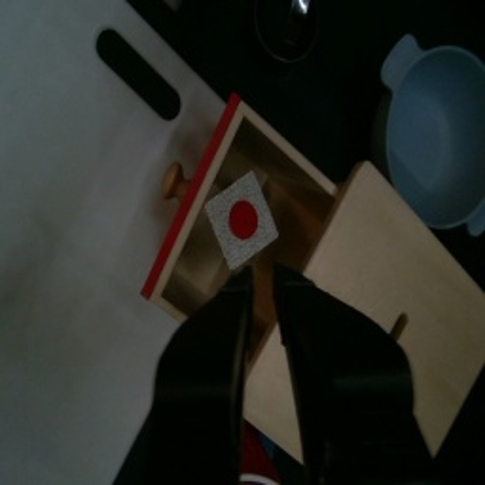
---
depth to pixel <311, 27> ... 10.9 inches
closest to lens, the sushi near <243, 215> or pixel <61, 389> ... the sushi near <243, 215>
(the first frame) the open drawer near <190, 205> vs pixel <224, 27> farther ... pixel <224, 27>
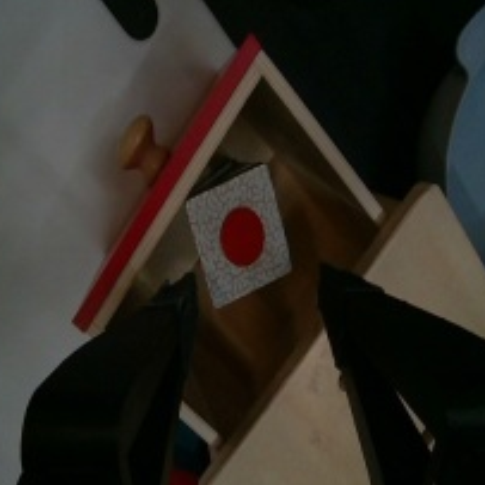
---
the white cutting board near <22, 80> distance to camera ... 8.4 inches
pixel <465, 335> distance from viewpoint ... 3.5 inches
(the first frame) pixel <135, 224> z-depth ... 11.0 inches
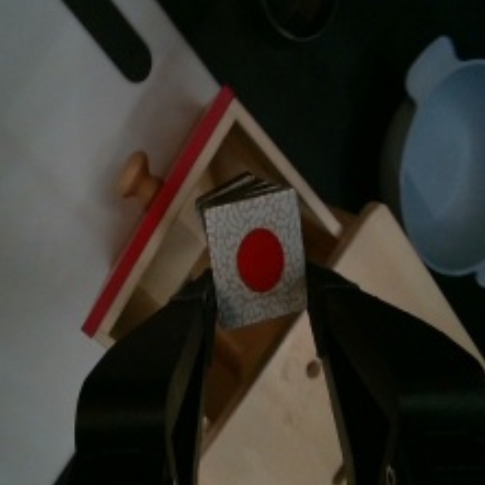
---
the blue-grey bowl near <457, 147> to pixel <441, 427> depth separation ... 11.2 inches
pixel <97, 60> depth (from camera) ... 10.0 inches
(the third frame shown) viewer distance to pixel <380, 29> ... 12.4 inches
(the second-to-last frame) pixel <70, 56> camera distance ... 8.6 inches
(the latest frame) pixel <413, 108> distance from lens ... 11.8 inches
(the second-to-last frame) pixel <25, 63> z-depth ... 8.4 inches
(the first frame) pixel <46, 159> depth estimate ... 10.1 inches
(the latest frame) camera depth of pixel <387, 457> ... 3.1 inches
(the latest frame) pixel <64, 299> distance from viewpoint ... 10.8 inches
